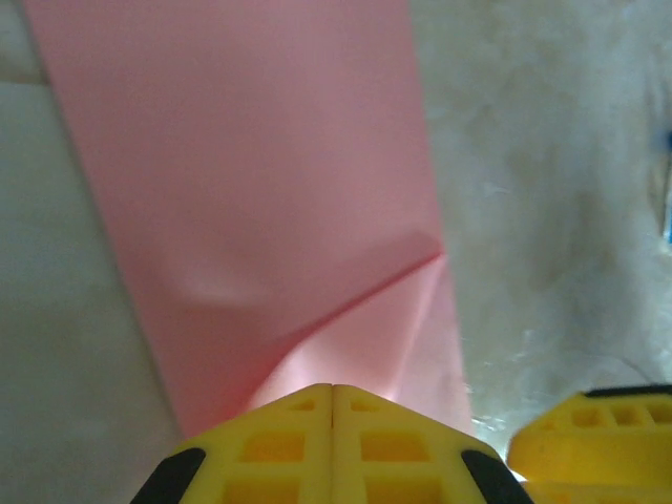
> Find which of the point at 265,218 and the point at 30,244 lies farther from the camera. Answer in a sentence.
Comparing the point at 265,218 with the point at 30,244, the object at greater depth is the point at 265,218.
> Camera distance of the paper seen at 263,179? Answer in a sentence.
From where the picture was taken, the paper seen at 263,179 is about 0.102m away.
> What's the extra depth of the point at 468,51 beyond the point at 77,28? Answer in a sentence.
Depth-wise, the point at 468,51 exceeds the point at 77,28 by 0.067m.
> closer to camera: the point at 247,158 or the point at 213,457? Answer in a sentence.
Weighing the point at 247,158 against the point at 213,457 for camera distance, the nearer is the point at 213,457.
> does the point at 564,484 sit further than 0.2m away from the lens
no
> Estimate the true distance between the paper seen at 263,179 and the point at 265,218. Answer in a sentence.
The direct distance between the paper seen at 263,179 and the point at 265,218 works out to 0.010m.
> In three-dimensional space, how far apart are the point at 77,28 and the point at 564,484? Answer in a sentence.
The real-world distance between the point at 77,28 and the point at 564,484 is approximately 0.171m.
